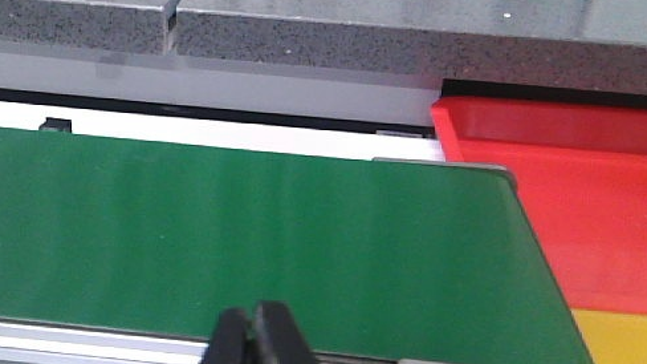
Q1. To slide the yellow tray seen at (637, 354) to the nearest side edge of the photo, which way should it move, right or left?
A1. Right

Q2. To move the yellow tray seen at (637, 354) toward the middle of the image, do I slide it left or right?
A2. Left

